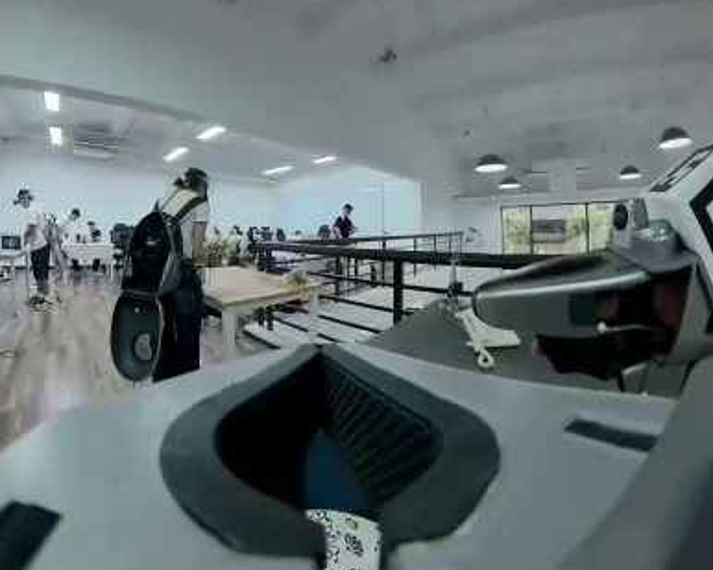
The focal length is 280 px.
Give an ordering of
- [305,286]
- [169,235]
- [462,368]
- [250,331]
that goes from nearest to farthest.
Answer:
[462,368] → [169,235] → [305,286] → [250,331]

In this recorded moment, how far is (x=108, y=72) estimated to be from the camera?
1.137 m

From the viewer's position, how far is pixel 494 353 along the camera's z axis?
3.124 feet

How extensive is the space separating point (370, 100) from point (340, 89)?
0.779 m

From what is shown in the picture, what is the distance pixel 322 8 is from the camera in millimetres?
2076

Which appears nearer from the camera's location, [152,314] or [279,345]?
[152,314]

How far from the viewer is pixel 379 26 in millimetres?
2456

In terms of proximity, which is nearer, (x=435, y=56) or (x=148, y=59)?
(x=148, y=59)

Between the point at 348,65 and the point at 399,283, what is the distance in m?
3.408

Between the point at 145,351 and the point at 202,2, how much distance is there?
116.73 inches

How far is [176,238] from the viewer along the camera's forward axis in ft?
4.157

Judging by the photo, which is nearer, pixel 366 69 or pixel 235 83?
pixel 235 83

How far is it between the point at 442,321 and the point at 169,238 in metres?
1.415

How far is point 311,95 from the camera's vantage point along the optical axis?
281.5cm

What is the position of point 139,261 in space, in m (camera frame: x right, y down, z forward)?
(-1.192, -0.075, 1.279)

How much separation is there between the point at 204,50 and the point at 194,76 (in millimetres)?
298

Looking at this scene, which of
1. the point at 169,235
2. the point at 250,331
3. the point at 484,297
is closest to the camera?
the point at 484,297

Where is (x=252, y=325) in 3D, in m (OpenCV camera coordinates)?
(-1.139, 0.485, 3.024)

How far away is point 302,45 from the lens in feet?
8.171

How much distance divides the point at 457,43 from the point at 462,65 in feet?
1.814

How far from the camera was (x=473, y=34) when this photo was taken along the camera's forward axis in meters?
2.571

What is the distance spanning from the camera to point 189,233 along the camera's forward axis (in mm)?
1372

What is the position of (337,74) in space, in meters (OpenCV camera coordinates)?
(-0.189, -2.835, 3.078)
